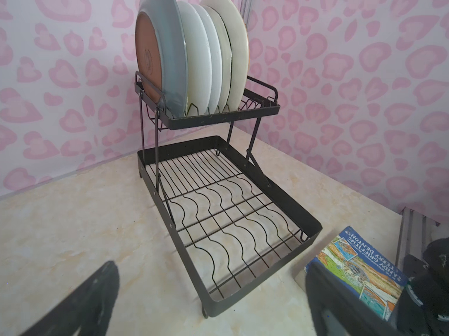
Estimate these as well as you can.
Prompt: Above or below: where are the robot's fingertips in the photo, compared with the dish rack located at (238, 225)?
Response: below

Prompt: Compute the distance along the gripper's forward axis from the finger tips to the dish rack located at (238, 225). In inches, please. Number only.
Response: 10.9

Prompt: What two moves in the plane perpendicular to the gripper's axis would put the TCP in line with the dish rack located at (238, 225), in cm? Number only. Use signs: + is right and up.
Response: 6.9, -23.9

